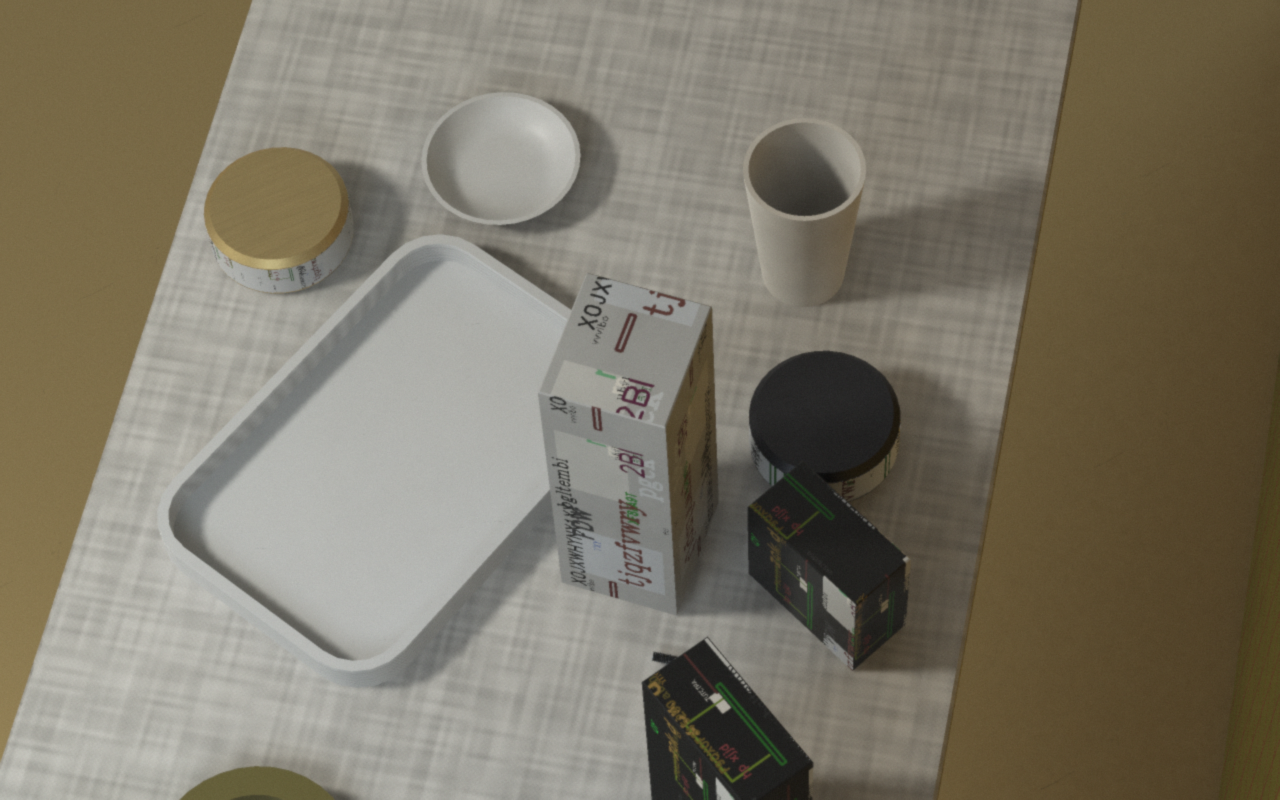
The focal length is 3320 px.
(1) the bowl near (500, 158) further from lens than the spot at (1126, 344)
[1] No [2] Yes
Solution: 1
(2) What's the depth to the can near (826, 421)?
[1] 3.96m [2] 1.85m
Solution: 2
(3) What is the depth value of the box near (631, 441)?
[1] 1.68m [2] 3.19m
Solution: 1
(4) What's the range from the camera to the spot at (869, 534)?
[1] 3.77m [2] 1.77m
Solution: 2
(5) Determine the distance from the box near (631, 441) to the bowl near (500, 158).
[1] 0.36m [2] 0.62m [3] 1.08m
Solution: 1
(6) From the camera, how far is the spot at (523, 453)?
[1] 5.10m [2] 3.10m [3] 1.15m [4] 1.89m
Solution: 4
